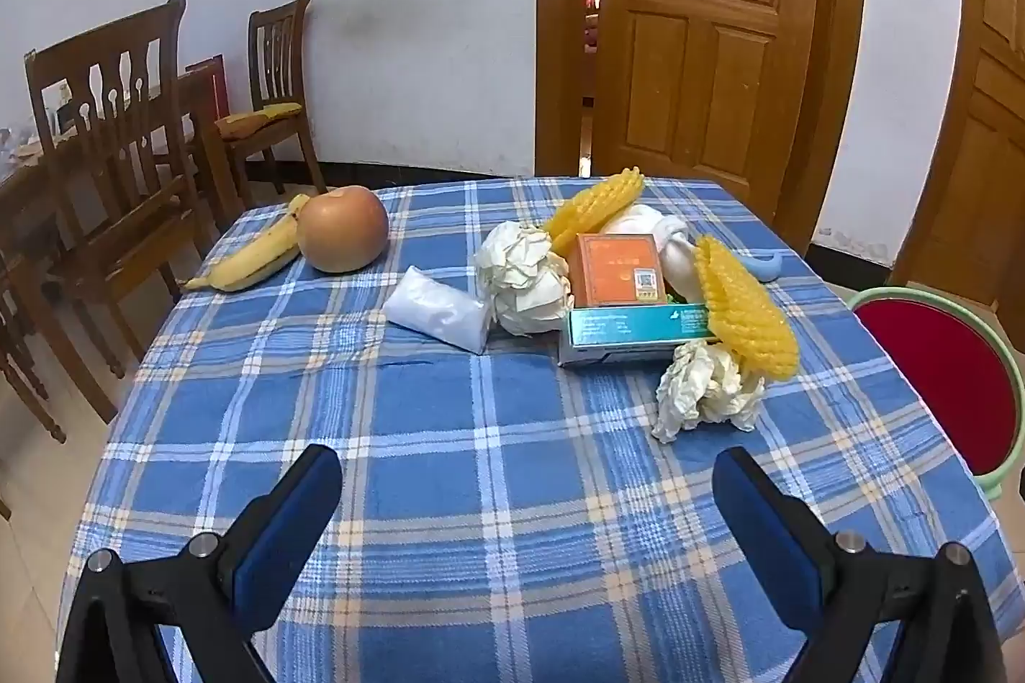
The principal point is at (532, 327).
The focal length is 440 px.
Give three numbers, x, y, z, in mm: the position of the banana relative to the camera, with axes x right, y up, z backward.

(-207, 58, -312)

What is the position of the silvery plastic packet in mm, measured from the camera along the axes x right, y up, z backward?

(-65, 10, -261)

